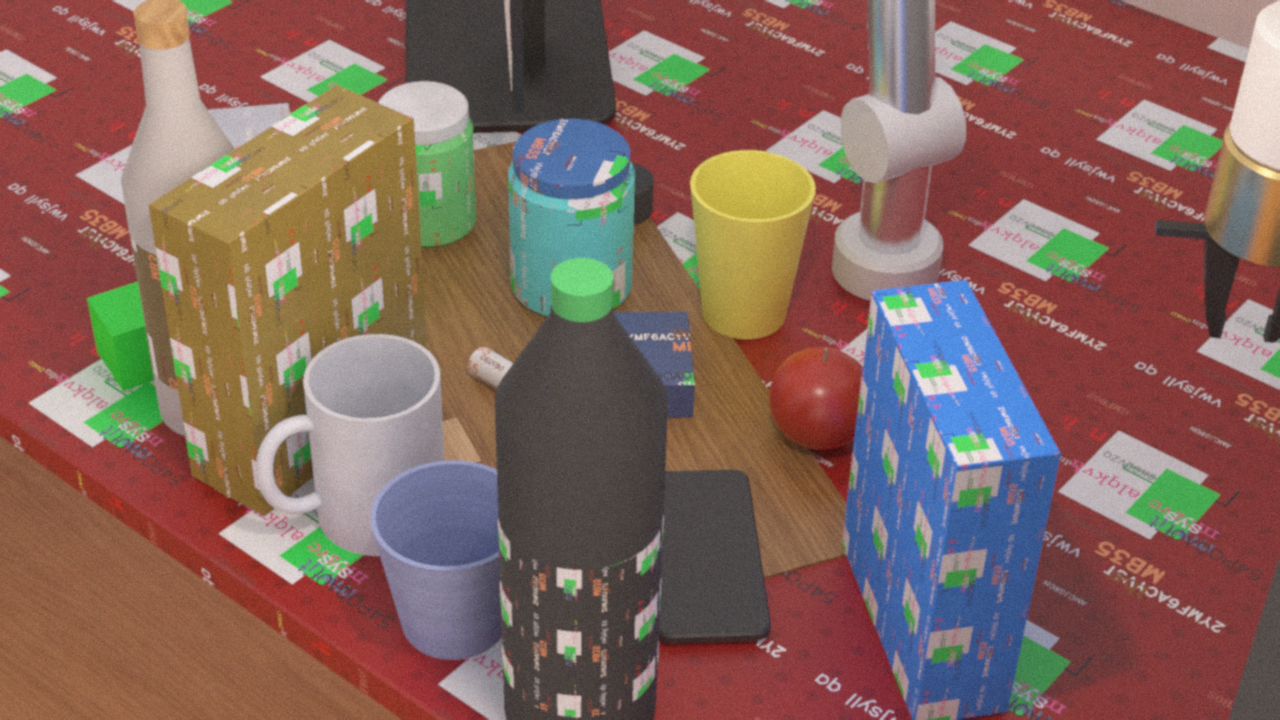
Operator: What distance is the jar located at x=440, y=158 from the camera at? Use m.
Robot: It's 1.46 m away.
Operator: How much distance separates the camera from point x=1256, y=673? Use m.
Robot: Roughly 0.73 m.
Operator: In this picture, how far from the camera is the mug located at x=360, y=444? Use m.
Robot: I'd say 1.21 m.
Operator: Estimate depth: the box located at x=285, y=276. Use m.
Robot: Approximately 1.21 m.
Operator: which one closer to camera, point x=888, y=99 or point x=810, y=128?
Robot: That would be point x=888, y=99.
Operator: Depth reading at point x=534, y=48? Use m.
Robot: Depth: 1.68 m.
